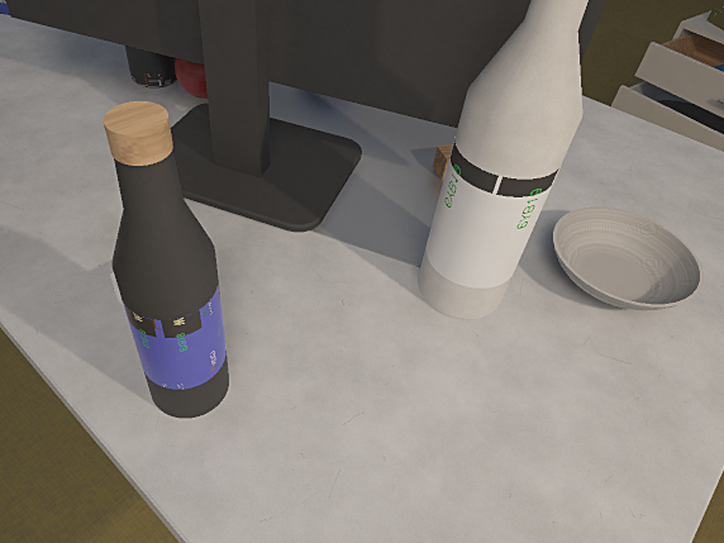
I'd like the distance from the camera to the bottle @ <517, 127>.
=> In this image, the depth of the bottle @ <517, 127> is roughly 14.3 inches.
distance from camera to pixel <438, 227>?
=> Relative to the camera, pixel <438, 227> sits at a depth of 18.0 inches.
Between the bowl @ <627, 258> and the bottle @ <517, 127>, what's the distance?
=> The vector from the bowl @ <627, 258> to the bottle @ <517, 127> has a length of 10.7 inches.
Is the bowl @ <627, 258> or is the monitor @ <290, 6> the farther one from the camera?
=> Between the monitor @ <290, 6> and the bowl @ <627, 258>, the one that lies farther from the camera is the bowl.
please estimate depth for pixel <489, 286>
=> In camera coordinates, pixel <489, 286> has a depth of 18.5 inches.
Is pixel <458, 186> in excess of 7 inches from the lens?
=> yes
Depth to pixel <519, 268>, please.
=> The z-distance from the camera to pixel <519, 268> is 21.7 inches.
